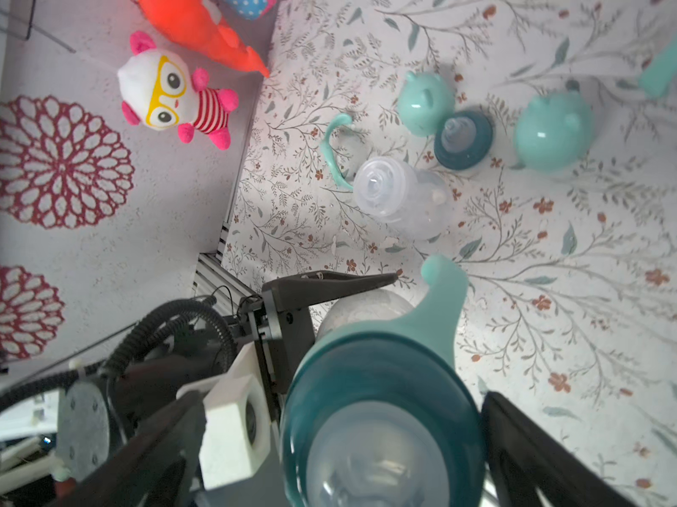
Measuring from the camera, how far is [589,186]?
10.81 inches

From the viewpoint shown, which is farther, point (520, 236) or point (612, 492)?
point (520, 236)

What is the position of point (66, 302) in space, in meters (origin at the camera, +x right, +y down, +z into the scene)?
(-0.530, 0.089, 0.564)

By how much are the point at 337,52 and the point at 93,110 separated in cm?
43.7

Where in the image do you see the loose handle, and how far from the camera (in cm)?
[329,154], 40.2 cm

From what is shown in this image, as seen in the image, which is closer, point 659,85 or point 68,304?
point 659,85

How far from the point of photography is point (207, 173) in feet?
2.254

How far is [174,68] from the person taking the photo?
47.3cm

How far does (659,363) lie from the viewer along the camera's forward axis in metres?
0.242

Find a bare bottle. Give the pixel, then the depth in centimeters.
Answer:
(401, 197), 25.4 centimeters

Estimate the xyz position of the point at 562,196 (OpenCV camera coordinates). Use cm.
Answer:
(23.2, -5.5, 28.7)

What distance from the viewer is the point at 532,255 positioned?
0.986 feet

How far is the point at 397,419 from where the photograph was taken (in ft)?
0.259

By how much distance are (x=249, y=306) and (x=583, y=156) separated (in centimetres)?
34.3

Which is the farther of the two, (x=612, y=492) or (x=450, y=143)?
(x=450, y=143)

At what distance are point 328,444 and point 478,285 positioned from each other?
0.303 metres

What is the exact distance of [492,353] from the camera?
320 mm

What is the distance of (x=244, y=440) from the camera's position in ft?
0.383

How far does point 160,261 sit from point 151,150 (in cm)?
23.3
